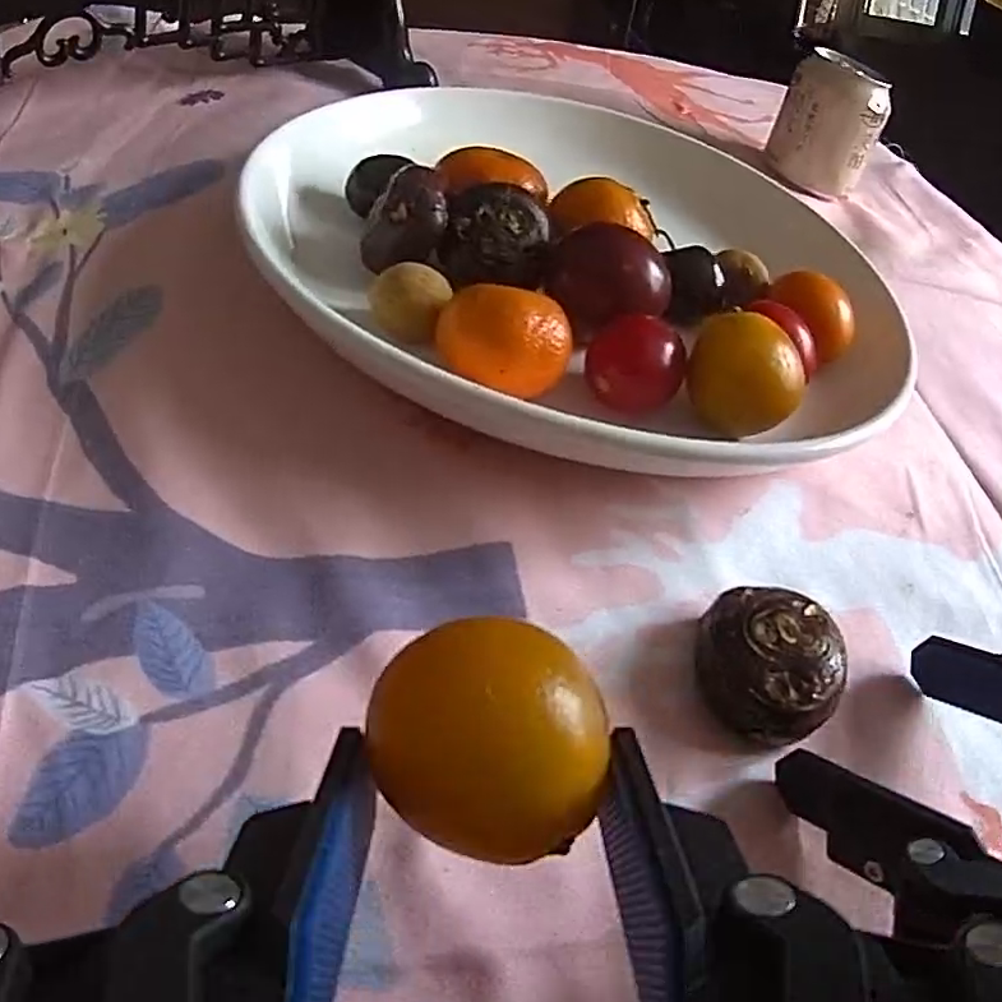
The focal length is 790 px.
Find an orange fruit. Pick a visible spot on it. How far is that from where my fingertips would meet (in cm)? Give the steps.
Where the fingertips would meet: at (481, 751), depth ≈ 13.1 cm
Orange fruit: at (490, 740), depth ≈ 10.3 cm
Forward = object depth − fingertip depth = 10.3 − 13.1 = -2.8 cm
Right of the fingertips ≈ 0.1 cm
Down from the fingertips ≈ -0.9 cm
Straight-line distance = √(forward² + right² + down²) = √((-2.8)² + 0.1² + (-0.9)²) = 2.9 cm
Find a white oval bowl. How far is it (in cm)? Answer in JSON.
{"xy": [305, 249], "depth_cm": 25.6}
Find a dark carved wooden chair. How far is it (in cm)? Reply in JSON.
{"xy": [63, 45], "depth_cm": 31.3}
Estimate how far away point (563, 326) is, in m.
0.215
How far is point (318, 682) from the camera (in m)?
0.169
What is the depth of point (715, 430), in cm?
22.9
